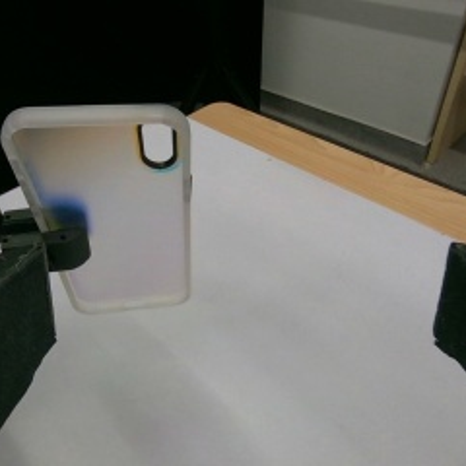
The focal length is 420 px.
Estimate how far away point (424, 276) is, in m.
0.36
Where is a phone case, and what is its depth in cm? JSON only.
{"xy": [99, 169], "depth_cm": 18.7}
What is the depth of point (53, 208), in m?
0.20
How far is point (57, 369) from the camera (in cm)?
32.7
